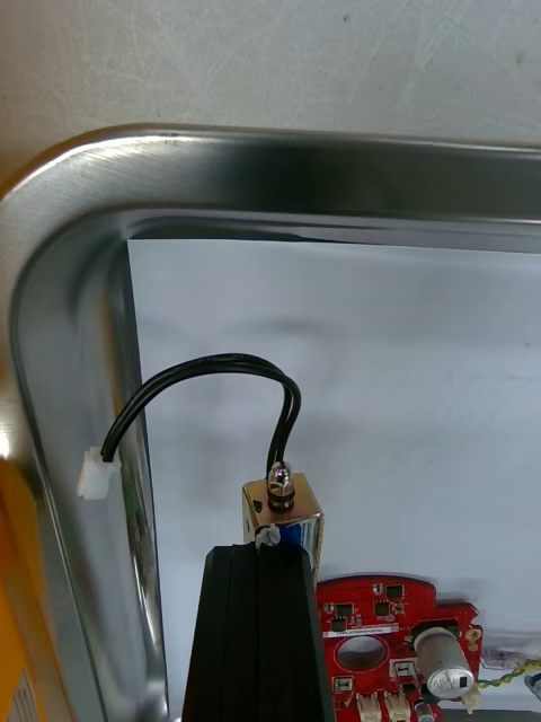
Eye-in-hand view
Farther one, the circuit board at [384, 643] or the metal tray at [68, 227]? Use a full sentence.
Between the circuit board at [384, 643] and the metal tray at [68, 227], the one lying at greater depth is the circuit board.
Relative to the camera, is the spot at [255, 196] nearer than the spot at [273, 308]?
Yes
Between the circuit board at [384, 643] and the spot at [393, 508], what's the distance in mm? A rough figure will do. Use a full sentence.
distance from the circuit board at [384, 643] to the spot at [393, 508] is roughly 65 millimetres
